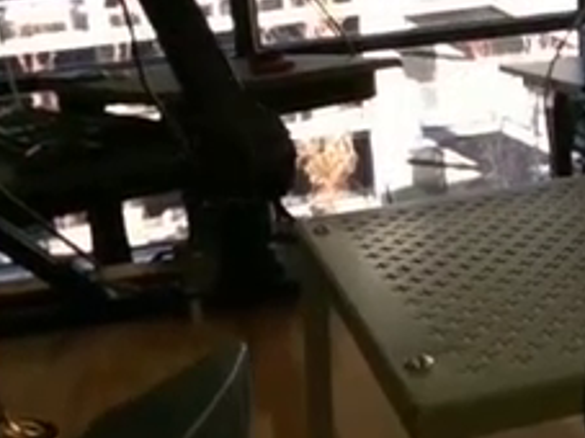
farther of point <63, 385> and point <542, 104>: Point <542, 104>
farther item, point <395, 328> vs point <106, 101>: Point <106, 101>
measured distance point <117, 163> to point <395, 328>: 942 millimetres
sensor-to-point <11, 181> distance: 1158 millimetres
